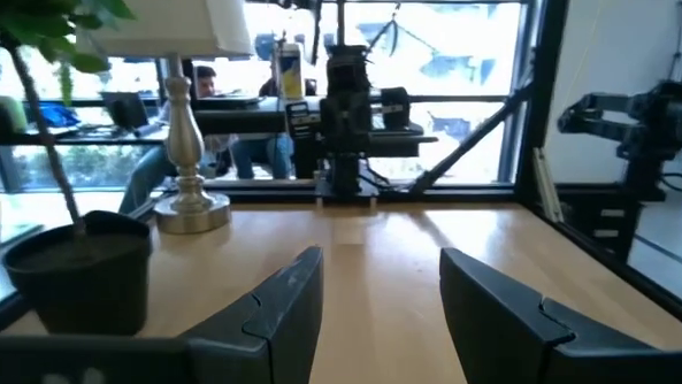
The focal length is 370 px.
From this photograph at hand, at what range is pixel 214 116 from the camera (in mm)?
1068

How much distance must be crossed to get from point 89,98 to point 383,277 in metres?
2.506

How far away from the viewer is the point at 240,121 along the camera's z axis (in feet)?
3.519

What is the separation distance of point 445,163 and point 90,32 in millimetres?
605

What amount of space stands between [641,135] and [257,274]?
2.477 feet

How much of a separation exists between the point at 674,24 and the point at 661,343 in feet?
10.289

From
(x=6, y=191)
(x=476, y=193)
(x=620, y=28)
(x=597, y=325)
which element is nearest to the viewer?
(x=597, y=325)

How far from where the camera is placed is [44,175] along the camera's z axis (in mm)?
3376

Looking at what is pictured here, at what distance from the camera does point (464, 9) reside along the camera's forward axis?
3004 mm

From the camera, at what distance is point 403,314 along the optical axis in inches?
15.93

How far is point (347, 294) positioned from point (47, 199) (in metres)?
3.885

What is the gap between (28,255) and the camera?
34.3 centimetres

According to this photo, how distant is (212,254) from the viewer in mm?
541

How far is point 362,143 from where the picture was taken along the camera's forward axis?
725 millimetres

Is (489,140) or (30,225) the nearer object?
(489,140)

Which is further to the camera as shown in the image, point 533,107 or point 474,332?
point 533,107

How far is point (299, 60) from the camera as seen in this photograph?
4.772 ft

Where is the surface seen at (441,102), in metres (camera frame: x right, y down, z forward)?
(0.879, -0.783, 3.305)

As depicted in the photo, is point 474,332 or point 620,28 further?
point 620,28

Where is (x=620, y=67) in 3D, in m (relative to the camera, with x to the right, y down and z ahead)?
(1.935, -0.864, 2.596)

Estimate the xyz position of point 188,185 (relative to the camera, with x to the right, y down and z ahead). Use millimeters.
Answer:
(-262, -11, 633)

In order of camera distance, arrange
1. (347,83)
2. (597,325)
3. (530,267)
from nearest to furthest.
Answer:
(597,325), (530,267), (347,83)

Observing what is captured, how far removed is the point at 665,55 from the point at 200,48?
3.259m
